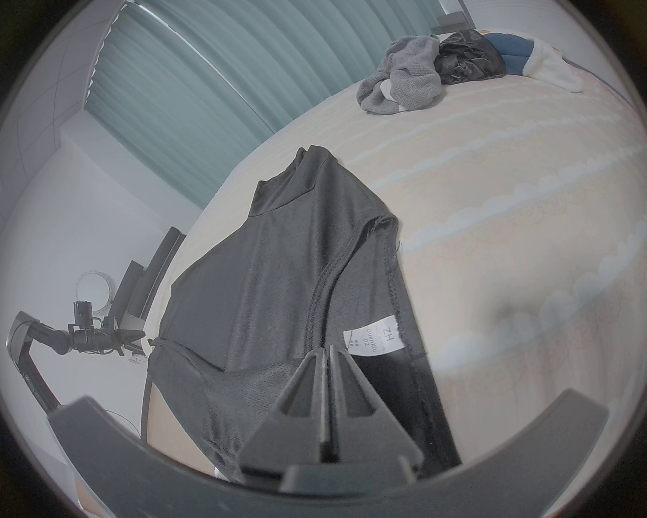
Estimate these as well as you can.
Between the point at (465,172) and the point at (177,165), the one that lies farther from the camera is the point at (177,165).
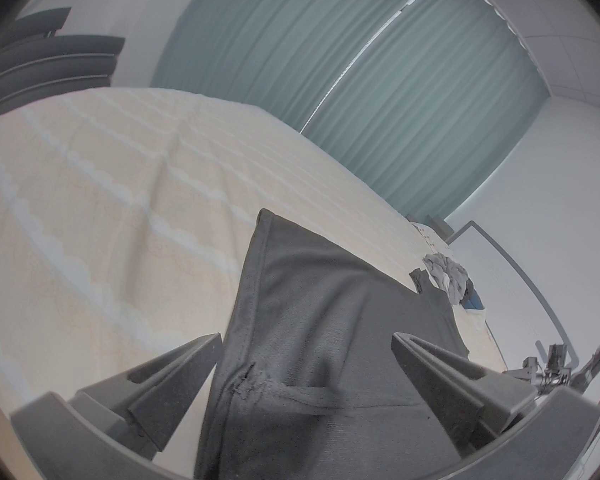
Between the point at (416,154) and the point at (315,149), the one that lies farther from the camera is the point at (416,154).
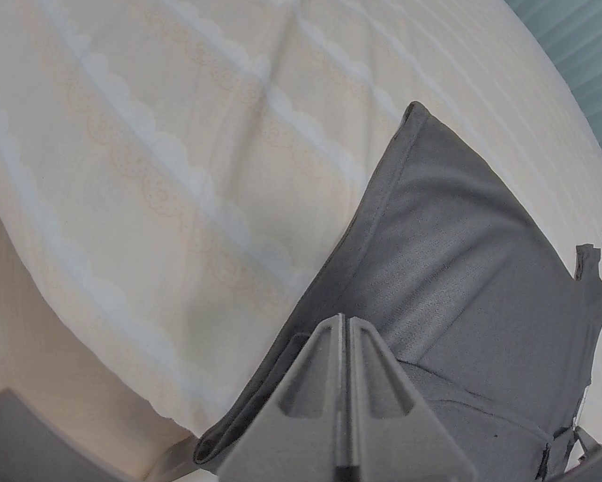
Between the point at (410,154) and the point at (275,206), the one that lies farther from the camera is the point at (410,154).
